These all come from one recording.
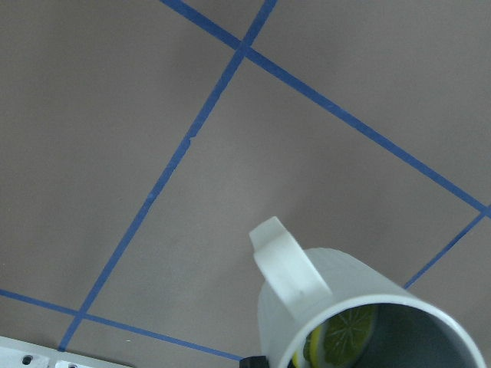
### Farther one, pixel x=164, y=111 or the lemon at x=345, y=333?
Pixel x=164, y=111.

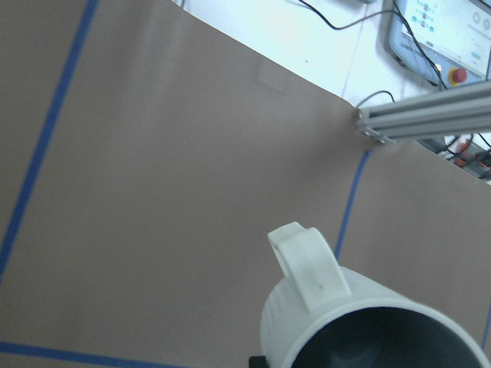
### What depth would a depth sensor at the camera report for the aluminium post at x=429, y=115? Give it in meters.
~0.413m.

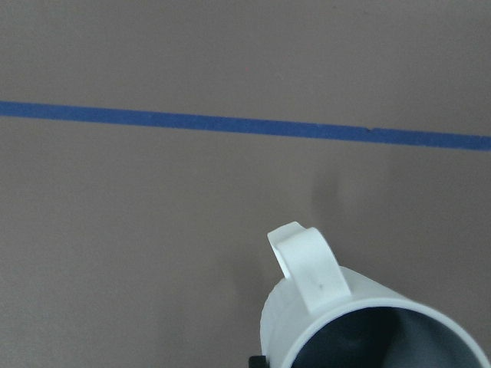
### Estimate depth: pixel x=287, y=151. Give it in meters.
~0.236m.

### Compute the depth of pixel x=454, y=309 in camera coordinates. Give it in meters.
~0.242m.

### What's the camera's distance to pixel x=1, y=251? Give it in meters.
~0.243m.

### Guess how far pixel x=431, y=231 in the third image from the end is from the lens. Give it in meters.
~0.479m.

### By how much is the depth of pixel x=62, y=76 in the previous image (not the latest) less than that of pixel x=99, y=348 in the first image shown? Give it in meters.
0.135m.

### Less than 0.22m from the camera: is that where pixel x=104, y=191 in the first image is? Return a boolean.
False

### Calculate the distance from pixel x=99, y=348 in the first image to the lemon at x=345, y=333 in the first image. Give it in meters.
~0.427m.

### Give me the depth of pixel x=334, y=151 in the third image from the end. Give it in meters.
~0.397m.

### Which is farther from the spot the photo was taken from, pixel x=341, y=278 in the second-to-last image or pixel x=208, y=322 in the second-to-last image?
Pixel x=208, y=322 in the second-to-last image.

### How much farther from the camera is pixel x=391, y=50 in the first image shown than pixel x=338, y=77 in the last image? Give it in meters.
0.117m.

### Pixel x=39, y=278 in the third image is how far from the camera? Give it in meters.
~0.244m.

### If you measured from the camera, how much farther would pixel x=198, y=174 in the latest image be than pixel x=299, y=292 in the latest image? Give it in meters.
~0.087m.

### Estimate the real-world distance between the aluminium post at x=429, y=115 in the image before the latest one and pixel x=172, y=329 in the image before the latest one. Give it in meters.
~0.392m.

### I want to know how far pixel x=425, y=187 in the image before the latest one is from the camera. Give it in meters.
~0.596m.

